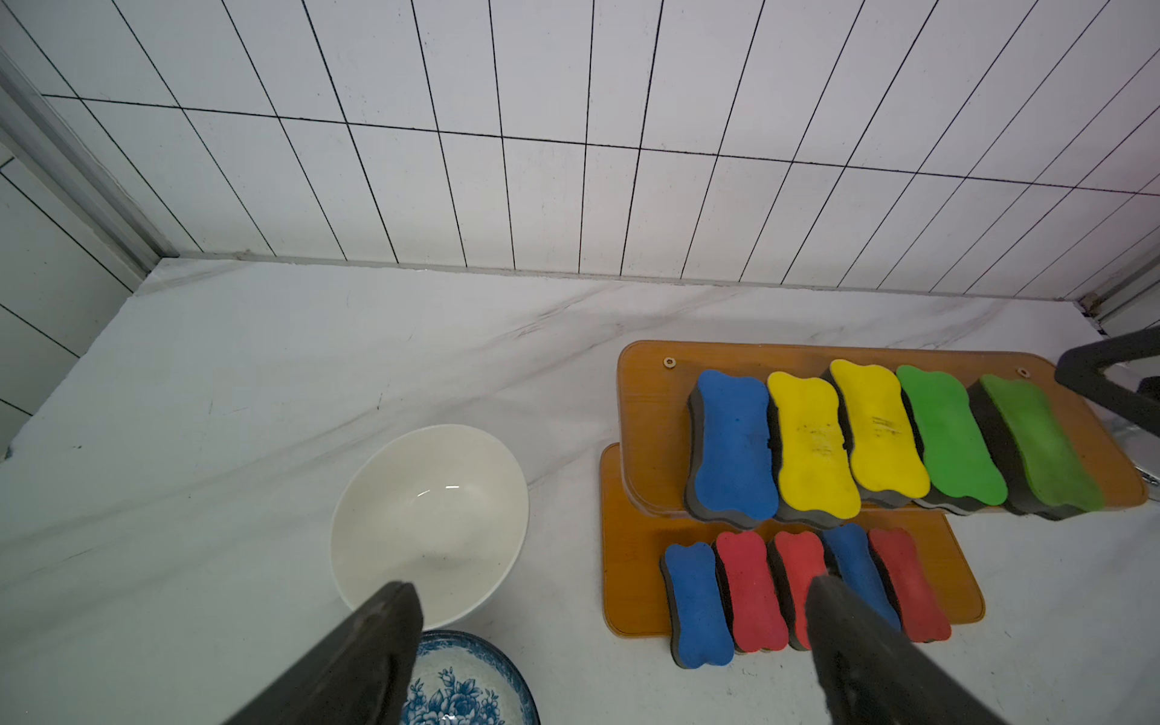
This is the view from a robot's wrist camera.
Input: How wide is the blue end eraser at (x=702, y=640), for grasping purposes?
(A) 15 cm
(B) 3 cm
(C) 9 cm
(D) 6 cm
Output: B
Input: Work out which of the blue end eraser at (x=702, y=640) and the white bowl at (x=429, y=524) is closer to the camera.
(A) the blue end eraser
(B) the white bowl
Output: A
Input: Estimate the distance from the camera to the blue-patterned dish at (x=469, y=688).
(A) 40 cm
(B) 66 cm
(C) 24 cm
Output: C
